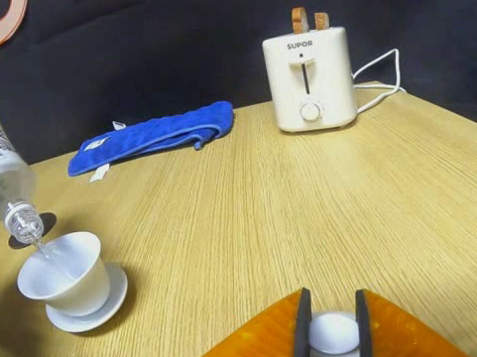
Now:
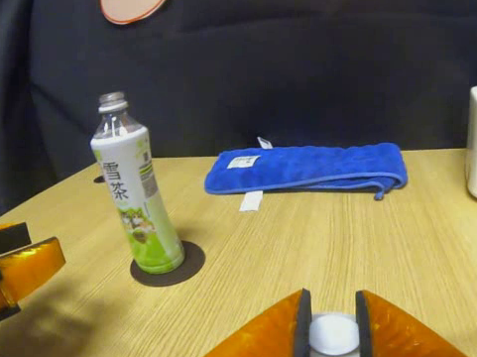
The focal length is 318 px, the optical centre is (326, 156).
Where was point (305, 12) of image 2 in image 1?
[131, 3]
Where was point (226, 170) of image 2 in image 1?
[82, 153]
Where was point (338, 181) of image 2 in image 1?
[164, 141]
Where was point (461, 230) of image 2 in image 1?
[258, 159]
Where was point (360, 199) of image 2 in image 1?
[183, 153]
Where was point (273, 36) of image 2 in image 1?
[105, 30]
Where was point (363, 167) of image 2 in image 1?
[186, 124]
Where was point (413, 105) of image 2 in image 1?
[233, 65]
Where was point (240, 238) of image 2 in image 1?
[84, 204]
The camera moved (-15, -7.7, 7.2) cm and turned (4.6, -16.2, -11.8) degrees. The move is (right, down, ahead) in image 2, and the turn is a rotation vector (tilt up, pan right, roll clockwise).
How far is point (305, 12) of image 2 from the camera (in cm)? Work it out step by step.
Match in image 1: (131, 3)
Lens distortion: too large to triangulate
Depth ≈ 58.2 cm
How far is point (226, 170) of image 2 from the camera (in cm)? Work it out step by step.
Match in image 1: (82, 153)
Lens distortion: too large to triangulate
Depth ≈ 57.7 cm
